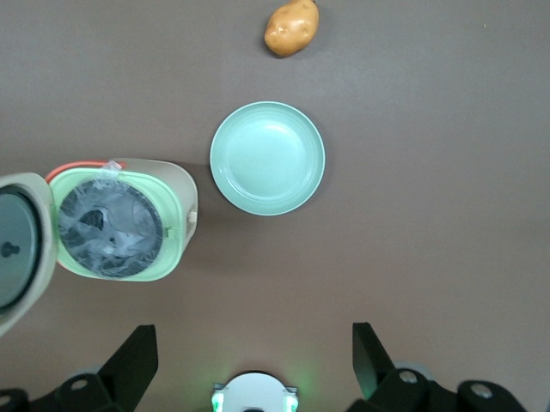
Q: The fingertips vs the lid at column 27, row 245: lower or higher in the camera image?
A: Lower.
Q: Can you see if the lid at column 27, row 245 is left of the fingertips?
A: Yes.
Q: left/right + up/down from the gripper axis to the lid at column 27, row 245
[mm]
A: left: 304, then down: 27
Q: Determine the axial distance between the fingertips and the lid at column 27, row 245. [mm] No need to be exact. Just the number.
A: 250
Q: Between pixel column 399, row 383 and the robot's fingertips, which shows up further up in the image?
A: The robot's fingertips.
